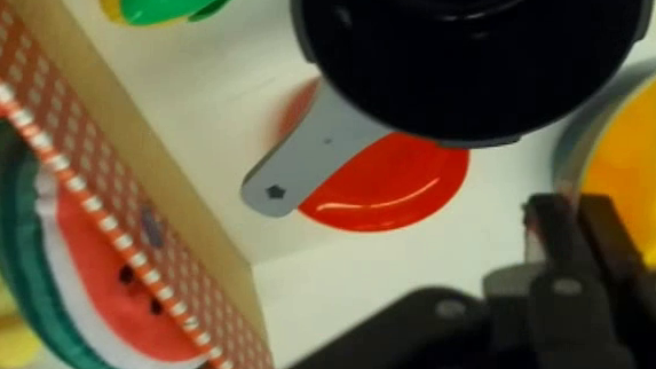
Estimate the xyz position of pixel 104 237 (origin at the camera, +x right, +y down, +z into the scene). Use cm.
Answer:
(-8.8, 2.1, 34.8)

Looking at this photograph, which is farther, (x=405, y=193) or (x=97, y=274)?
(x=405, y=193)

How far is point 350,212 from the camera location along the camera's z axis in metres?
0.445

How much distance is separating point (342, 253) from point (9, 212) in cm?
19.4

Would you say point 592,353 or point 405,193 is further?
point 405,193

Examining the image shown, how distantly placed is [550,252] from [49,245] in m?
0.250

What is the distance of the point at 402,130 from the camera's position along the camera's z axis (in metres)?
0.294

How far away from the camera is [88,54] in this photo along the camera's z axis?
37.7 centimetres

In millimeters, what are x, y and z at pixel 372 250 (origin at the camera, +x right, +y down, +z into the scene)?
(26, 37, 482)

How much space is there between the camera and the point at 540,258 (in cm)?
14.4

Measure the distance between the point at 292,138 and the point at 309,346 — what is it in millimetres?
243

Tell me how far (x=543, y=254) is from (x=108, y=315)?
0.815ft

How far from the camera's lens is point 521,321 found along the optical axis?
12.5cm

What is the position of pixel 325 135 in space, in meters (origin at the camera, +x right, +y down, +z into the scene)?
(0.000, -0.019, 0.320)

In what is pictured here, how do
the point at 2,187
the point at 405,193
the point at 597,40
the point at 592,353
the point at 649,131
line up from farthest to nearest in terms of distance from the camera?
the point at 405,193 → the point at 2,187 → the point at 597,40 → the point at 649,131 → the point at 592,353

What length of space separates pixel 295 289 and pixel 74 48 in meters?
0.204

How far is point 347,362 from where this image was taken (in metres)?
0.110

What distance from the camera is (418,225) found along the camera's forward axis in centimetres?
46.7

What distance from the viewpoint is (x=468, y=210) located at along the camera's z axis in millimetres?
460

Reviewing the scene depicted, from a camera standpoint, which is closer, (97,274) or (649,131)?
(649,131)

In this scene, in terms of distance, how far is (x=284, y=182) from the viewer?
13.26 inches

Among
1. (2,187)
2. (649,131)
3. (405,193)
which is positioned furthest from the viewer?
(405,193)

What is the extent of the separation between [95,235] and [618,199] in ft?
0.744
